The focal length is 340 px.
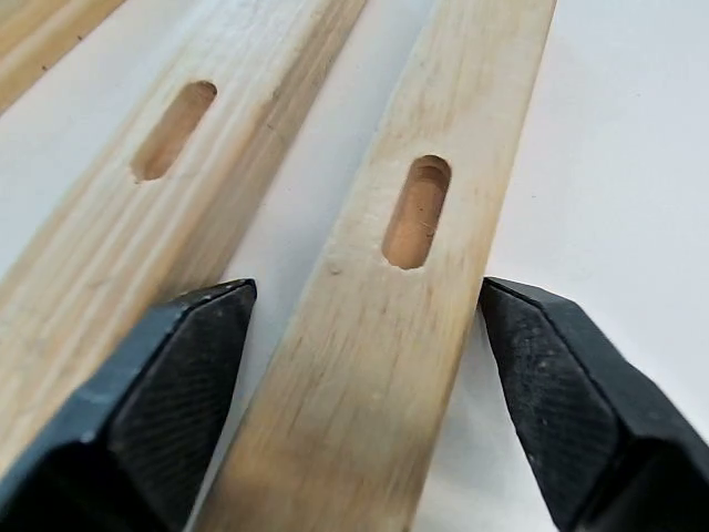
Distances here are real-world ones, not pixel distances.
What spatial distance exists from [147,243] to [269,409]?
55mm

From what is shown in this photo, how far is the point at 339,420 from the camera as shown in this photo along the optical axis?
0.231 feet

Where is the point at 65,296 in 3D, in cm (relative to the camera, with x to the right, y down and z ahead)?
(-7.5, 0.5, 8.5)

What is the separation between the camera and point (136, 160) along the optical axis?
0.327ft

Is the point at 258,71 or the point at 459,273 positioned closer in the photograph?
the point at 459,273

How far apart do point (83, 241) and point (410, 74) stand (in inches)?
4.07

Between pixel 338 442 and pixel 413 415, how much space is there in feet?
0.06

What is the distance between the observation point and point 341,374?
2.89 inches

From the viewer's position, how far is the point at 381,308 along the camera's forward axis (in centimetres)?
7.8

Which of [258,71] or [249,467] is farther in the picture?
[258,71]

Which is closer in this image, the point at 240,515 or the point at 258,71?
the point at 240,515

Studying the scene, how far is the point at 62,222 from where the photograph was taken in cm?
9.3

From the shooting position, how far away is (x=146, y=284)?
8.6 cm

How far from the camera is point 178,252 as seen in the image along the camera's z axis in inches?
3.51

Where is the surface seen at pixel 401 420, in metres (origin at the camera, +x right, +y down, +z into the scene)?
(0.008, 0.030, 0.070)

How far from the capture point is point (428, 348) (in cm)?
7.5

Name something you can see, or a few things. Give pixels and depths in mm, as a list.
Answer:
- outer leg [428, 100]: 97 mm

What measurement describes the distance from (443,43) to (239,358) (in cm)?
11.1
